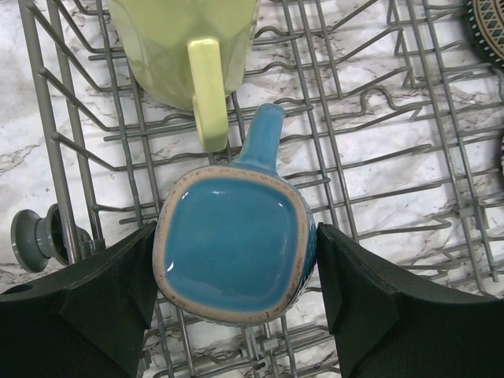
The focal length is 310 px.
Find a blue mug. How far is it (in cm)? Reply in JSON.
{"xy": [233, 259], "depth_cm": 10.2}
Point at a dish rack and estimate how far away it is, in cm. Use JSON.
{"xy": [356, 98], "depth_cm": 25.9}
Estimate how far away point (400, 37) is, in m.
0.269
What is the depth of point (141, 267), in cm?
11.3
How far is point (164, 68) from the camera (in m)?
0.171
